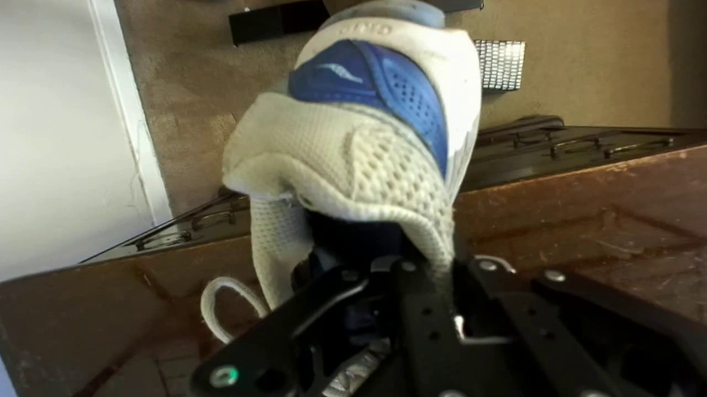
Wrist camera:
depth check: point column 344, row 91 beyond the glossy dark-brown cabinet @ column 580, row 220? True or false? False
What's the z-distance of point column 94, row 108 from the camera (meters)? Roughly 1.042 m.
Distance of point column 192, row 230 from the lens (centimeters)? Somewhere near 63.6 cm.
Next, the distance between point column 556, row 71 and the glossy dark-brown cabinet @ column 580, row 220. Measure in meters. Straight line: 0.899 m.
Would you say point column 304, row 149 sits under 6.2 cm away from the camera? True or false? False
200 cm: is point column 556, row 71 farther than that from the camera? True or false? False
